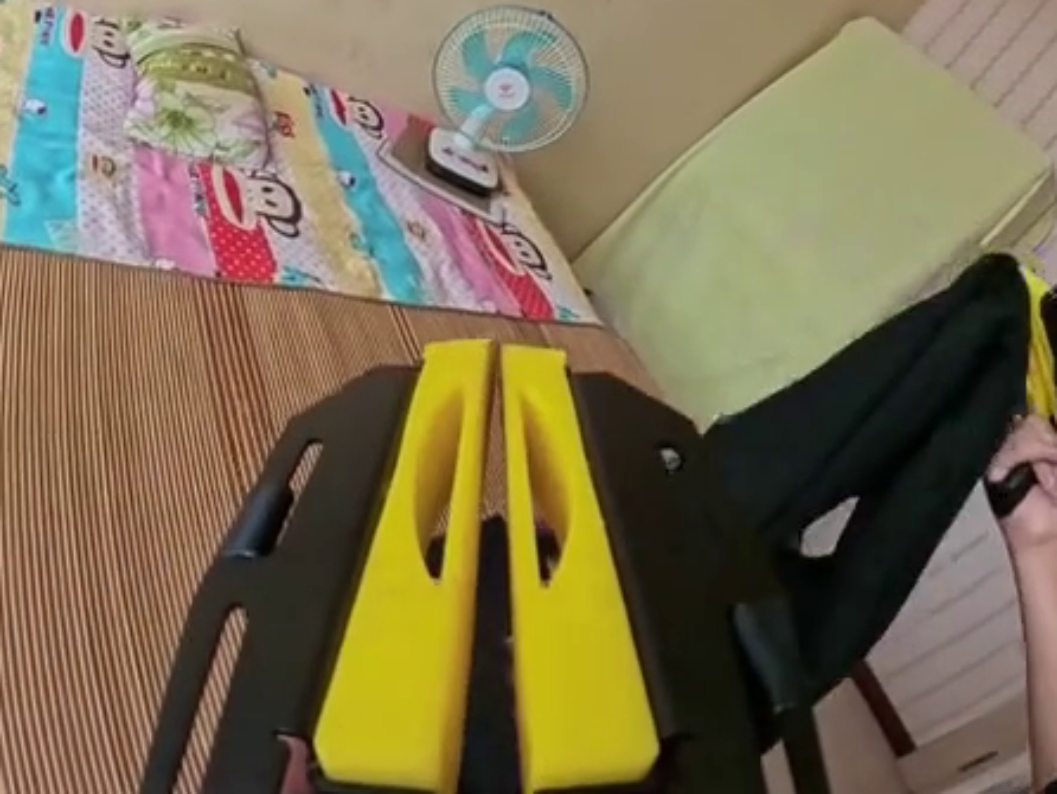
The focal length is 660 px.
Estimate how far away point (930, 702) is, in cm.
179.4
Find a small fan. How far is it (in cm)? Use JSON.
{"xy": [508, 81], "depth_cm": 125.3}
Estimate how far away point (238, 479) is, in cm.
61.5
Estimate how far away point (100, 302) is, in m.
0.649
